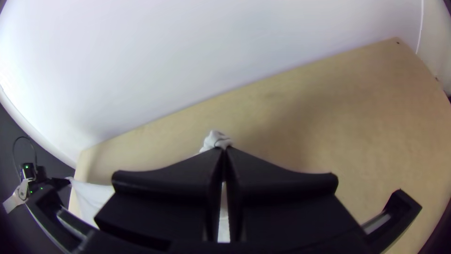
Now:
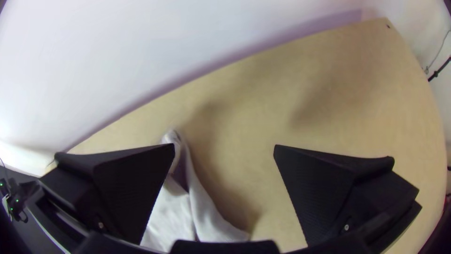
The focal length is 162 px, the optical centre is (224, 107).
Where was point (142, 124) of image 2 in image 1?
[212, 109]
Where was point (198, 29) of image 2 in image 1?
[263, 46]
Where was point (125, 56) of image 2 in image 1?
[210, 57]
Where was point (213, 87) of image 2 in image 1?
[270, 85]
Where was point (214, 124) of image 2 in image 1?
[270, 106]
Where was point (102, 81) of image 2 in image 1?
[185, 73]
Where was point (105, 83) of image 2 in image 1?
[187, 75]
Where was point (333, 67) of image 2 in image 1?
[352, 72]
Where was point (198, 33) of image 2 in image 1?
[262, 49]
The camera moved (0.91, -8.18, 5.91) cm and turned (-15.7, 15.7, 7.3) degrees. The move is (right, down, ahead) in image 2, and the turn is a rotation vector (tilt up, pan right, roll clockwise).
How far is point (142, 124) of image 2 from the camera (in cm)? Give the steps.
In image 1: (212, 109)
Lens distortion: too large to triangulate
Depth by eye ≈ 18.6 cm
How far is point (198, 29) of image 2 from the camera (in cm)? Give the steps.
In image 1: (263, 46)
Lens distortion: too large to triangulate
Depth by eye ≈ 15.2 cm
